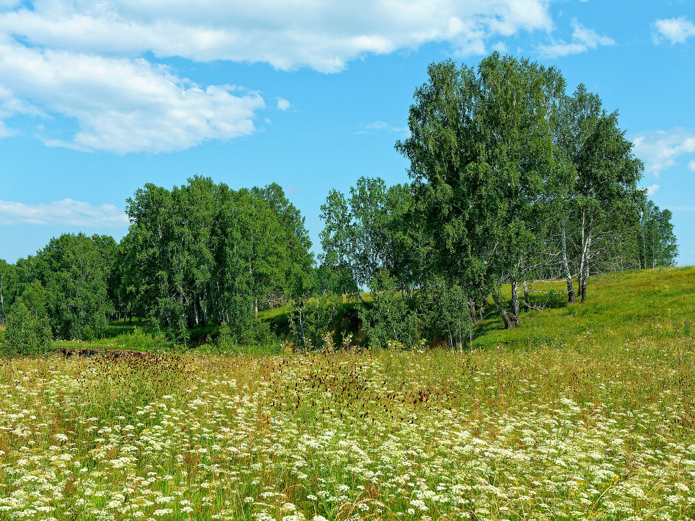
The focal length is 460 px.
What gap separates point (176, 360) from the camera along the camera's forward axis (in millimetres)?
11521

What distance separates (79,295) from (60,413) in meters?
58.5

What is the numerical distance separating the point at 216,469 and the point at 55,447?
6.78 ft

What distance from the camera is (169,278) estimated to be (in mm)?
49505

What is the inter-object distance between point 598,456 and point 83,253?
74.2 metres

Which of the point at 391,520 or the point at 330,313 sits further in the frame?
the point at 330,313

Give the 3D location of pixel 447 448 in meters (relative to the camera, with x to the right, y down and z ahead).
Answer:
(1.27, 2.40, 5.87)

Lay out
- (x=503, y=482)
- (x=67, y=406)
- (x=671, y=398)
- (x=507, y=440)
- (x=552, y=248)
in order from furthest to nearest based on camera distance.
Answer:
(x=552, y=248) → (x=671, y=398) → (x=67, y=406) → (x=507, y=440) → (x=503, y=482)

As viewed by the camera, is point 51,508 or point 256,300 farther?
point 256,300

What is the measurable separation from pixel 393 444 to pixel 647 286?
3640 cm

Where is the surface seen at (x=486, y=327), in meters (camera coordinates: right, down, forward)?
(10.58, 5.07, 34.96)

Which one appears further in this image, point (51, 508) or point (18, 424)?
point (18, 424)

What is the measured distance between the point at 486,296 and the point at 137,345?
3187 centimetres

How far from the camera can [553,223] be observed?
111 feet

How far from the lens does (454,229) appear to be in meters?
29.1

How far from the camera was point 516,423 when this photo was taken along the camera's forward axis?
23.3 feet

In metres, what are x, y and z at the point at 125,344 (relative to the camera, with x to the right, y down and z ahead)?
(-20.75, 7.89, 42.74)

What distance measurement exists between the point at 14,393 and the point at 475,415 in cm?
899

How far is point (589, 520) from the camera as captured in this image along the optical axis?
4.18 metres

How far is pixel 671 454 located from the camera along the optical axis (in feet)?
21.3

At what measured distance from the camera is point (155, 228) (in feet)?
164

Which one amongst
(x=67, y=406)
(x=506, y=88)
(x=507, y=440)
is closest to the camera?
(x=507, y=440)

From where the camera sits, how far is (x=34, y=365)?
1246 centimetres
